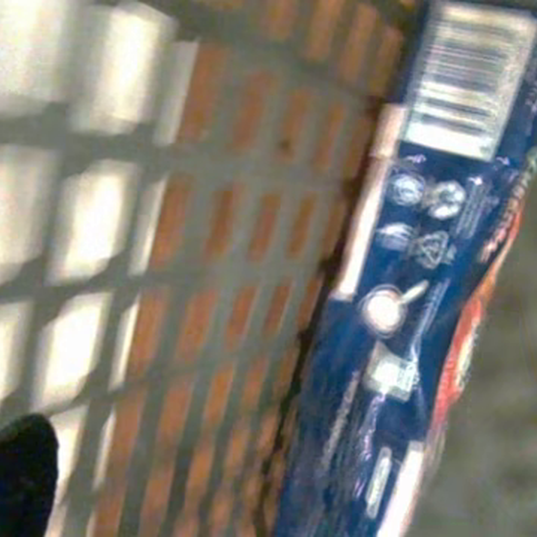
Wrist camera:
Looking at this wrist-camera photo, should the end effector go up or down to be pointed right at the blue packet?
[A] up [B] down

A

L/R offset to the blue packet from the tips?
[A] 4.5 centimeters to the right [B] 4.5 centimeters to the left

A

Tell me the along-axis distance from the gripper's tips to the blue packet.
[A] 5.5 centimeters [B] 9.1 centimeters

B

